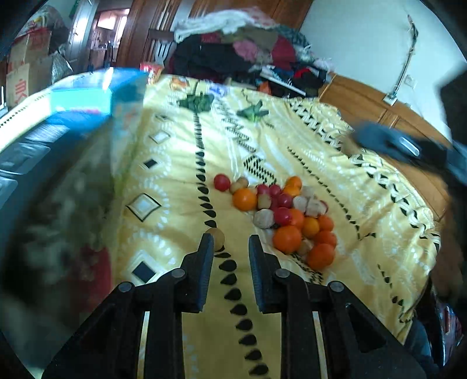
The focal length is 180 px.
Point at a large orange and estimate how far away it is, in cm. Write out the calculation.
Location: (287, 237)
Edges: (282, 252), (292, 225)
Apparent size = √((292 − 282)² + (252 − 225)²) = 29 px
Real size ≈ 4.0 cm
Depth = focal length × real size / apparent size = 180 × 4.0 / 29 = 24.8 cm
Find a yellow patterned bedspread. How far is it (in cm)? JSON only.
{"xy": [180, 198], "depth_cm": 24.6}
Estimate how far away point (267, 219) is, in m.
0.264
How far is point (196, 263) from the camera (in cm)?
8.6
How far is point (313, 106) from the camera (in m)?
0.964
